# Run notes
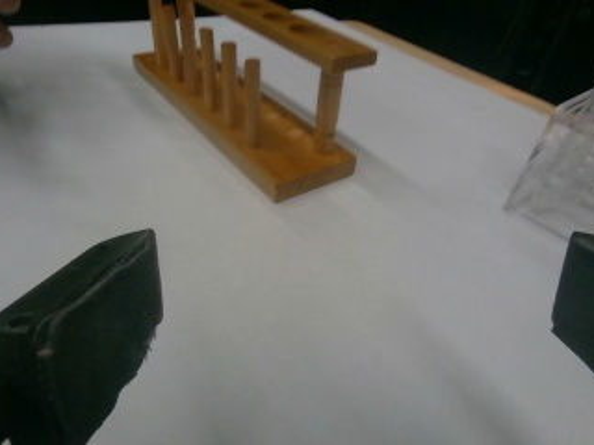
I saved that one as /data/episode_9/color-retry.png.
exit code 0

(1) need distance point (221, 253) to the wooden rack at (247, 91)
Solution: 10.2 cm
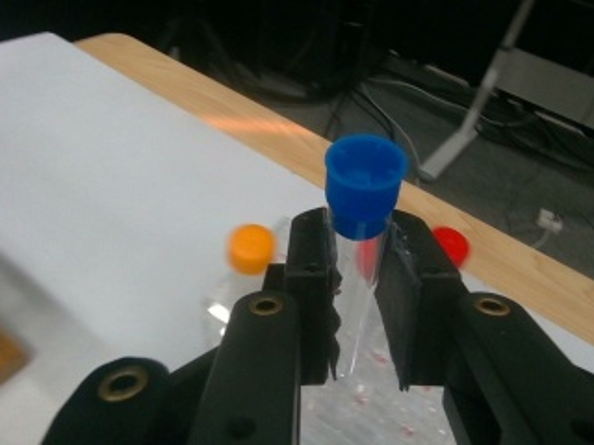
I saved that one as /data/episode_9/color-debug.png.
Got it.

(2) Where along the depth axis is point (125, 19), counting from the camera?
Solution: 138.5 cm
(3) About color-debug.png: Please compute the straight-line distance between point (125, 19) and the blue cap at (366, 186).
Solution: 160.1 cm
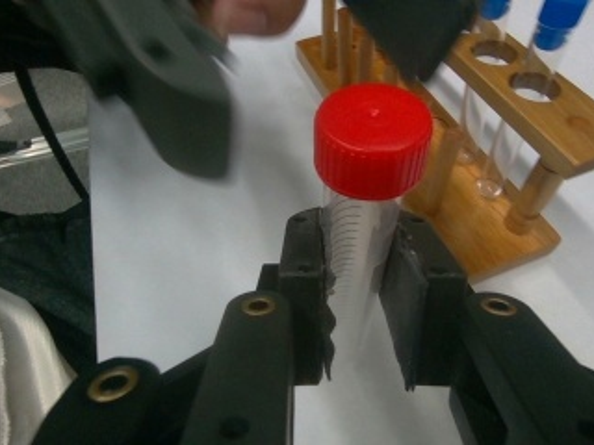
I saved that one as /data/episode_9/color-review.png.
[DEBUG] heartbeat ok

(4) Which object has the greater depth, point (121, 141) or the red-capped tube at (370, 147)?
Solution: point (121, 141)
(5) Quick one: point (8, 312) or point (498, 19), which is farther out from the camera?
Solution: point (8, 312)
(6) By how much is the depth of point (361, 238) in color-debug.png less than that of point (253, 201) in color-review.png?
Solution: 18.3 cm
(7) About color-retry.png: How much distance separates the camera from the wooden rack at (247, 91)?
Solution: 24.8 cm
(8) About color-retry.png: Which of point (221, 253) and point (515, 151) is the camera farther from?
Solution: point (515, 151)
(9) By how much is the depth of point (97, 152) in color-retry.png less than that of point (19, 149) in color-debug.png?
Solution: 9.5 cm
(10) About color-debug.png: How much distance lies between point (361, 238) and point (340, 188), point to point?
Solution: 1.4 cm
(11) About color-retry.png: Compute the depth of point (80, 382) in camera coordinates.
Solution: 6.3 cm
